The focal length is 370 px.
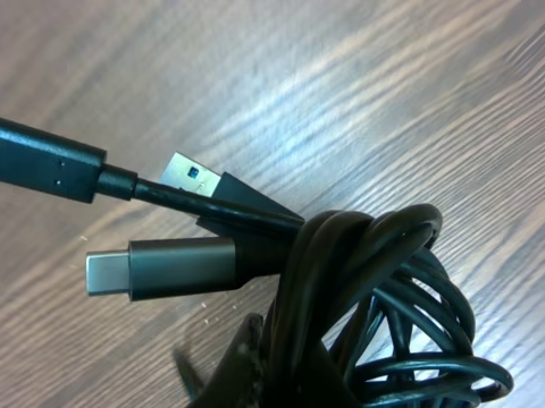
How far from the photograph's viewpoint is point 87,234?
0.24 m

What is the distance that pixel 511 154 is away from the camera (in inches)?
9.07

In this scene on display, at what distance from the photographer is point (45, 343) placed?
0.24 metres

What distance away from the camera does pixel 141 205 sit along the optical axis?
0.24 meters

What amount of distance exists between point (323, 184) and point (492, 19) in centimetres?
15.2

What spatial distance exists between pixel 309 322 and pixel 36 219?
0.23m

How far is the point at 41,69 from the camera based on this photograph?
9.53 inches

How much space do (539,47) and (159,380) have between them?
12.87 inches

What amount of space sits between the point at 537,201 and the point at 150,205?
24.9 centimetres

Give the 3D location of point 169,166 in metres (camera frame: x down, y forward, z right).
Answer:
(-0.024, 0.239, -0.065)

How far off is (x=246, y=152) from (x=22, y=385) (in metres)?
0.21

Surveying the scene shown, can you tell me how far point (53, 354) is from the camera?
0.24 m

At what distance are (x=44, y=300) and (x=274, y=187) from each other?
0.546 ft

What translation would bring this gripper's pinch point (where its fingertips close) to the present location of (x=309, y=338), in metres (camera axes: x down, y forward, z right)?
(-0.005, -0.017, 0.005)

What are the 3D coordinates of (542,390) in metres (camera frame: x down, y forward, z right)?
(0.122, 0.231, 0.176)

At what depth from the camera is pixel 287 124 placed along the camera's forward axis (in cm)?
23.6

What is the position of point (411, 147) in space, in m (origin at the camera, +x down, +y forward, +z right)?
(-0.036, 0.233, 0.089)

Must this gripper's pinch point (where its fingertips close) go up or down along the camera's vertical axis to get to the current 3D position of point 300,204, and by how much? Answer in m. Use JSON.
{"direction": "up", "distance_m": 0.034}

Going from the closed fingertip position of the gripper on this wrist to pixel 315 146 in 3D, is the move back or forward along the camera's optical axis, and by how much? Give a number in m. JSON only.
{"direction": "forward", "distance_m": 0.140}

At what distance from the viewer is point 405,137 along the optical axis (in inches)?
9.17

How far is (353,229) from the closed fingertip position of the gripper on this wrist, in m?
0.03

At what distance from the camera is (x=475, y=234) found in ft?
0.76
